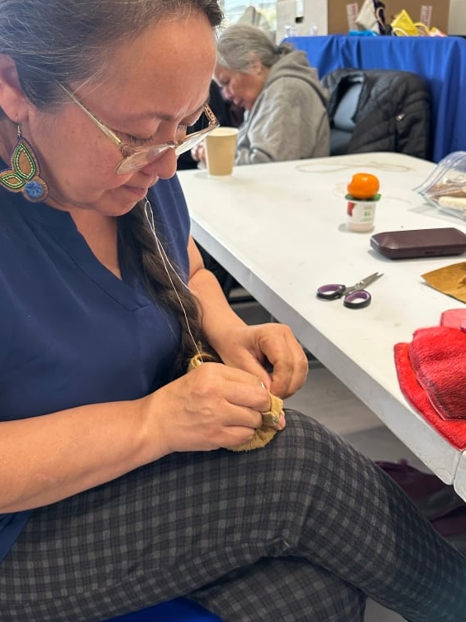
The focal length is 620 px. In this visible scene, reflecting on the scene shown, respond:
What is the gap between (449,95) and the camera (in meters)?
2.20

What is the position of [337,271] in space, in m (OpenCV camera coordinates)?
(0.16, -0.06, 0.98)

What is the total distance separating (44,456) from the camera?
63 centimetres

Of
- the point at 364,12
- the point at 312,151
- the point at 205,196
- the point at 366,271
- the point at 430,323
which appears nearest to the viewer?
the point at 430,323

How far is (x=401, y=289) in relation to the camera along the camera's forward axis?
36.1 inches

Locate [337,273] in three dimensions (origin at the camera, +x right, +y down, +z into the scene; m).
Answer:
(0.16, -0.06, 0.97)

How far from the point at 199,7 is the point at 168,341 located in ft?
1.32

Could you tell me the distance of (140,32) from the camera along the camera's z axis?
59cm

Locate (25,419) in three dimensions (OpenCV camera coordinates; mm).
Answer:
(-223, 117, 654)

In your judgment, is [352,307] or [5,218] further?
[352,307]

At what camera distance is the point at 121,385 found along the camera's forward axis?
74cm

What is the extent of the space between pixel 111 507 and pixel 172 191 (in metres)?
0.49

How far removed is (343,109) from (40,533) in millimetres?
2114

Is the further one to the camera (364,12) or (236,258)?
(364,12)

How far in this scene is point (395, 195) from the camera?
4.56 ft

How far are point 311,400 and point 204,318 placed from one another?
1115mm

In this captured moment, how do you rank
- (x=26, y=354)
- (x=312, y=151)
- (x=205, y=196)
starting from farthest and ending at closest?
(x=312, y=151)
(x=205, y=196)
(x=26, y=354)

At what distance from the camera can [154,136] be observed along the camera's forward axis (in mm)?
673

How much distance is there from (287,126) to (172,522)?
1.68 meters

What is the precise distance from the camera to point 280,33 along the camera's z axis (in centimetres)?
369

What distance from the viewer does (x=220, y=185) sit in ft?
4.95

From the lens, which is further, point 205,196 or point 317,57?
point 317,57

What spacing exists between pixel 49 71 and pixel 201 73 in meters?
0.16
